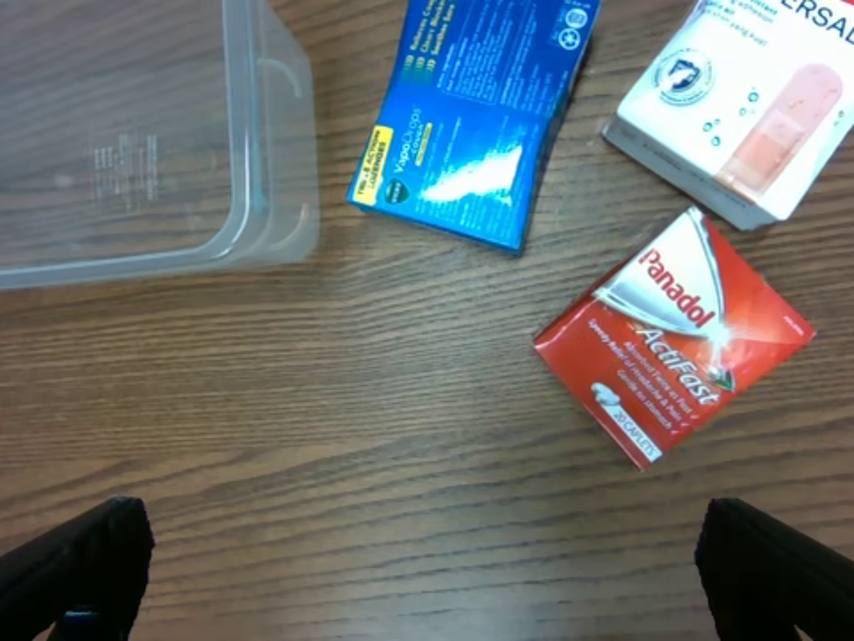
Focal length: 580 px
Relative to the end effector, the red box @ 675,339 falls on the right.
Aiming the tool tip at the blue box @ 475,125 without moving forward requires 0.9 inches right and 1.7 inches up.
In camera coordinates, the blue box @ 475,125 has a depth of 9.7 inches.
Viewed through the wrist-mounted camera, the white box @ 778,89 is displaced vertically from the gripper's boresight by 2.4 inches up.
Along the gripper's pointing direction, the red box @ 675,339 lies ahead of the fingertips by 5.5 inches.
To center on the white box @ 778,89, the arm must translate right.
